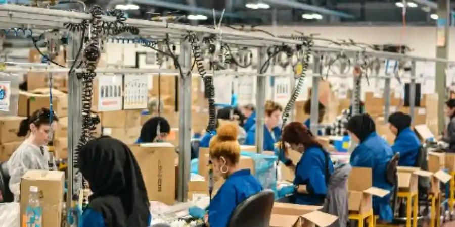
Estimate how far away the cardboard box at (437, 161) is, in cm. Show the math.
Edges: (434, 151), (434, 172)
Physical size ~ 21.9 cm
Size in pixels = 172 - 151 = 21 px
Focal length ~ 650 px
Distance = focal length * physical size / size in pixels = 650 * 21.9 / 21 = 677.9 cm
